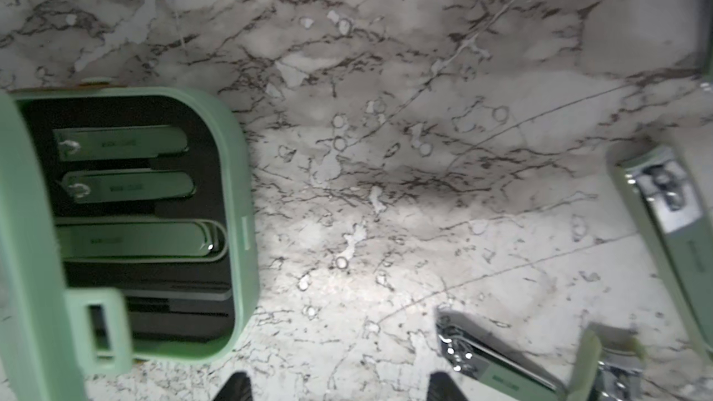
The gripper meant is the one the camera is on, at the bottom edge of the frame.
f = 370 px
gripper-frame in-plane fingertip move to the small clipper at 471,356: 5.1 cm right; 3.5 cm down
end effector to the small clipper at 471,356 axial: 4.3 cm
